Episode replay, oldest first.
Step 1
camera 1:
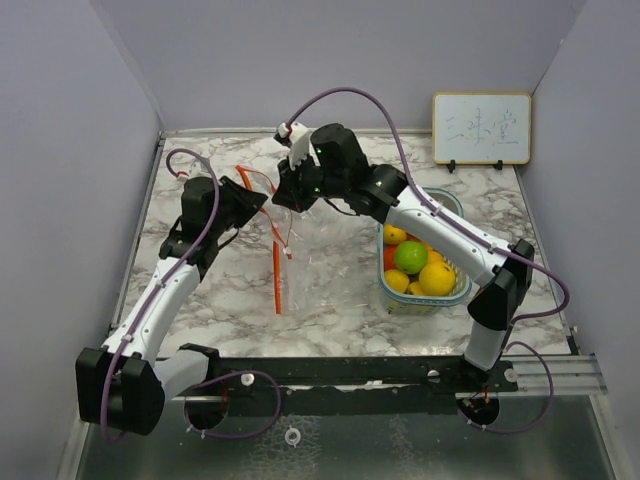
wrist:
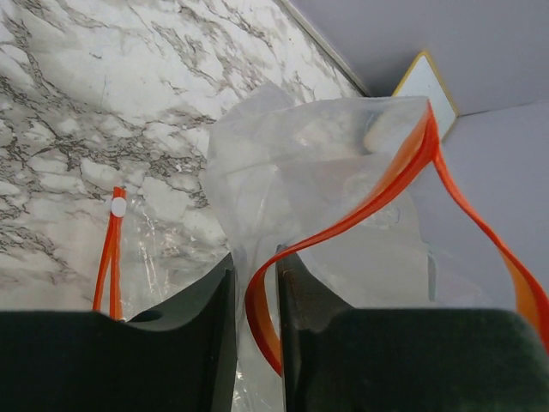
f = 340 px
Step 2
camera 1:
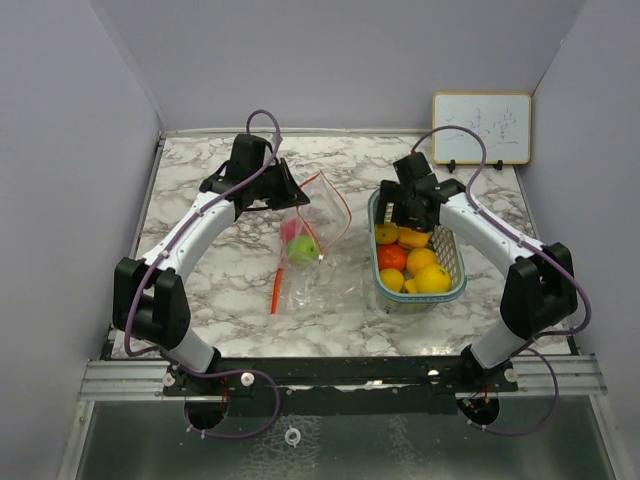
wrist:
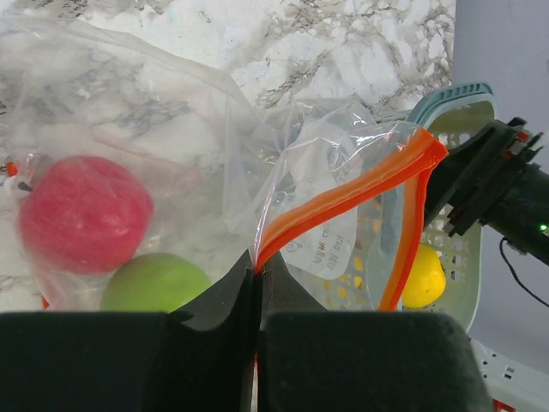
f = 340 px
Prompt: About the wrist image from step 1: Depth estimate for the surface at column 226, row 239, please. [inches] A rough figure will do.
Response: Around 16 in.

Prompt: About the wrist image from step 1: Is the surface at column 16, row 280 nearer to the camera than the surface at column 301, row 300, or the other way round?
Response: Going with the surface at column 301, row 300.

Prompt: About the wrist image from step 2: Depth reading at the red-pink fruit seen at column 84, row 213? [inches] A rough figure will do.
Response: Approximately 8 in.

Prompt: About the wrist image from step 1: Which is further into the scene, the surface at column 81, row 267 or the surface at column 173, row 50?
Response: The surface at column 173, row 50 is the more distant one.

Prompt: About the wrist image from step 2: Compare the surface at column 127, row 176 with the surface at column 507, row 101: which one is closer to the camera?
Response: The surface at column 127, row 176 is closer.

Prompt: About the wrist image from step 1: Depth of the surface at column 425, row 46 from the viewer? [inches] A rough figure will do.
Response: Estimated at 25 in.

